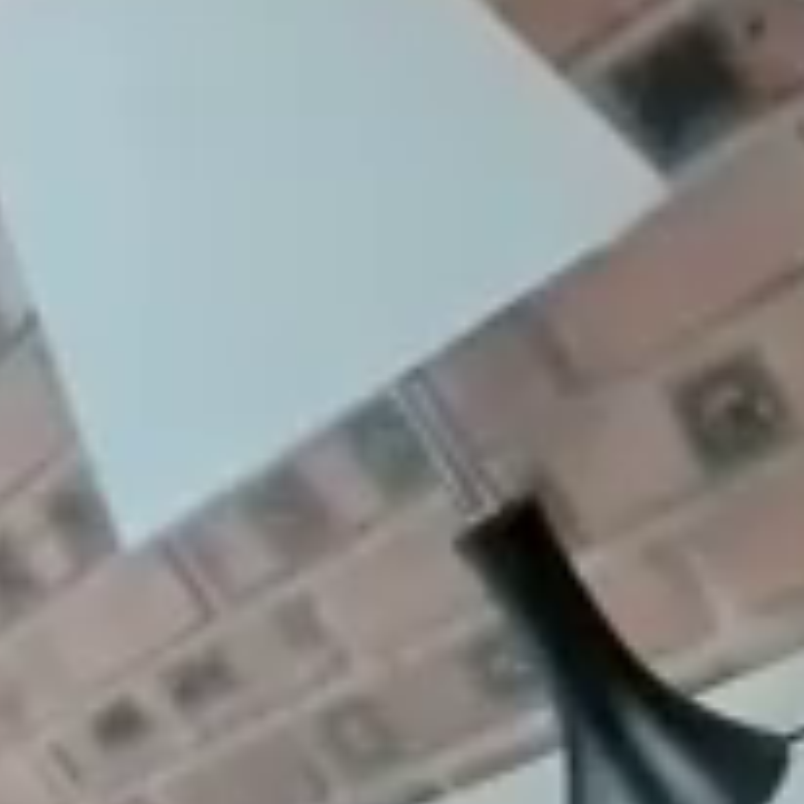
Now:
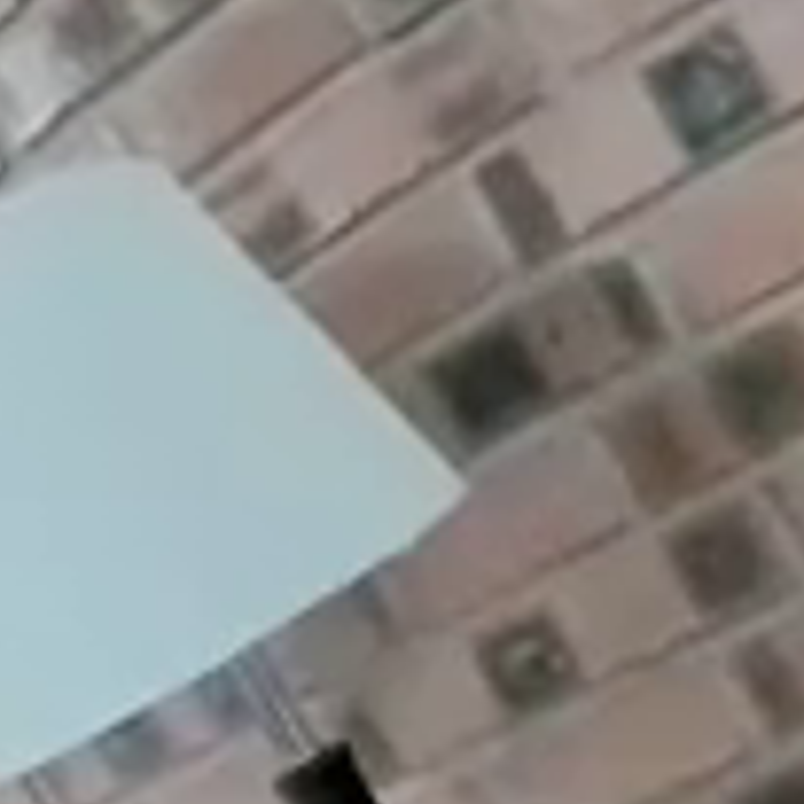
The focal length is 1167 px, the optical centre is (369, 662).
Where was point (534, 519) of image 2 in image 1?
[735, 246]
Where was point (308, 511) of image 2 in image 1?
[486, 211]
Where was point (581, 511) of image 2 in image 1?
[788, 235]
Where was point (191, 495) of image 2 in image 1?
[357, 183]
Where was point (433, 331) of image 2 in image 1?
[617, 32]
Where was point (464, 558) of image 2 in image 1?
[655, 292]
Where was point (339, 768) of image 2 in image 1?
[526, 524]
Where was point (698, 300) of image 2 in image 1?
out of view
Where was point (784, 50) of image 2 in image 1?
out of view
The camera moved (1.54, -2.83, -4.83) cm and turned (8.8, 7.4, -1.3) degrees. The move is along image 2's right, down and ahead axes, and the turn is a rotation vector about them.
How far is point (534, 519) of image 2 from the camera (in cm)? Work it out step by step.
Same point in image 1: (735, 246)
Lens distortion: too large to triangulate
Estimated depth ~ 52.5 cm
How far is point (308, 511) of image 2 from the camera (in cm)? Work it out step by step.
Same point in image 1: (486, 211)
Lens distortion: too large to triangulate
Estimated depth ~ 36.1 cm
